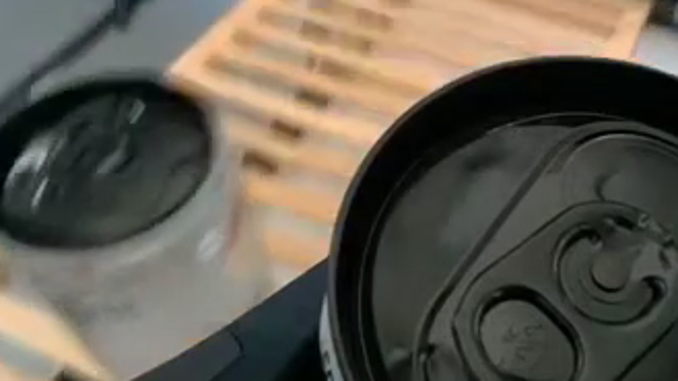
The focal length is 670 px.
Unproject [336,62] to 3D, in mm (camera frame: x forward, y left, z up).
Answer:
(422, 0, 80)

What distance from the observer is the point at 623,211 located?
77mm

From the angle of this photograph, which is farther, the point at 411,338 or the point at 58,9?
the point at 58,9

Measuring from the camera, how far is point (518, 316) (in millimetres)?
74

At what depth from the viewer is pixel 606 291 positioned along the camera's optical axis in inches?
2.86

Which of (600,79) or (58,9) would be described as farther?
(58,9)

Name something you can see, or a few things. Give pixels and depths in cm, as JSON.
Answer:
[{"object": "can", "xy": [600, 291], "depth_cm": 7.3}]

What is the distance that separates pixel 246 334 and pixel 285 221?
27.5 centimetres

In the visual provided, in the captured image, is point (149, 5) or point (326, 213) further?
point (149, 5)

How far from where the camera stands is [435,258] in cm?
8.0

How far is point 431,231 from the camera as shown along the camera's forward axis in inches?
3.23

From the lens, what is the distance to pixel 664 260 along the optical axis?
74mm

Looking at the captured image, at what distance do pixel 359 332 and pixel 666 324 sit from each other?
0.034 m

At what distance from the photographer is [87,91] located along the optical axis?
18.5 cm

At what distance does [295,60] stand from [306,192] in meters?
0.112

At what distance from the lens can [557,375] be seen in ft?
0.229

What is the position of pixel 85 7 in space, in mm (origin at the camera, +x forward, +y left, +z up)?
(2298, 800, 594)
